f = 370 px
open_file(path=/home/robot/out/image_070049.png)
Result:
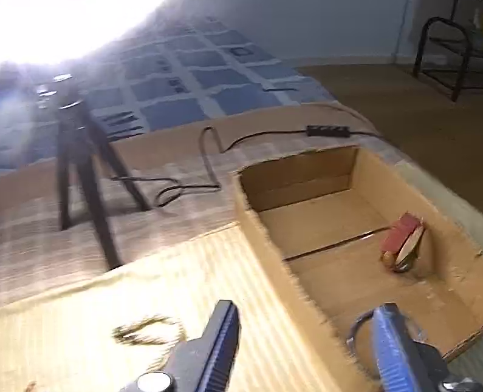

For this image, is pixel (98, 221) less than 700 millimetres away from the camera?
Yes.
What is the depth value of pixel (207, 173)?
499 millimetres.
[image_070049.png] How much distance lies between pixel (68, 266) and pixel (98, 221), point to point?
71 millimetres.
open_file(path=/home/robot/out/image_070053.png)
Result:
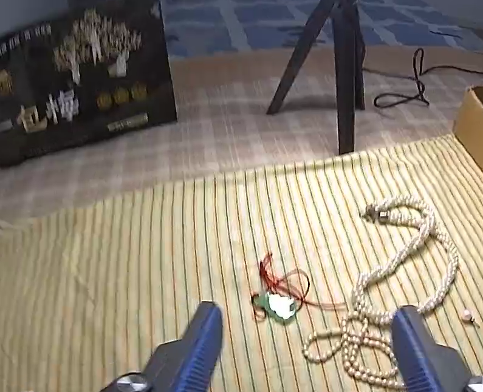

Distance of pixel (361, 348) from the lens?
229 millimetres.
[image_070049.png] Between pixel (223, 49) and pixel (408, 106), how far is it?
920 millimetres.
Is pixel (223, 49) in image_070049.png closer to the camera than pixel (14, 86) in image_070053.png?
No.
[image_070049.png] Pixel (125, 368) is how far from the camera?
282 millimetres.
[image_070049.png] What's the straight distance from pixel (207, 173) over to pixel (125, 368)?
282 millimetres.
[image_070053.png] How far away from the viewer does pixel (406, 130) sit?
397 millimetres.
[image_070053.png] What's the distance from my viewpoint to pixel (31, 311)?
258 millimetres.
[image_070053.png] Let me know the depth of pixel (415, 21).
729 millimetres.
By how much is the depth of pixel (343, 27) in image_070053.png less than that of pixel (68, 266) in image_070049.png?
62 millimetres.
